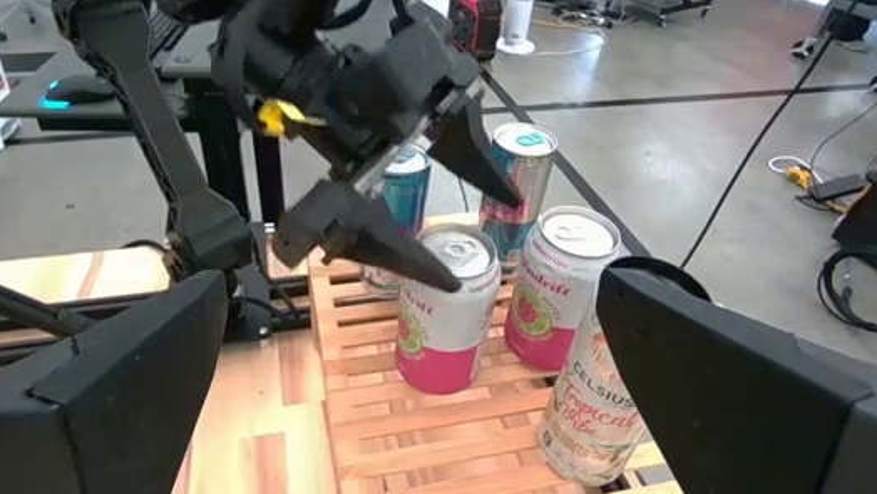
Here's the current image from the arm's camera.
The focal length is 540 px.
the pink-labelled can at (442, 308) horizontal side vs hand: Right
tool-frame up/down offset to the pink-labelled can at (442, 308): Down 5.3 in
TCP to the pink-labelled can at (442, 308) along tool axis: 8.0 in
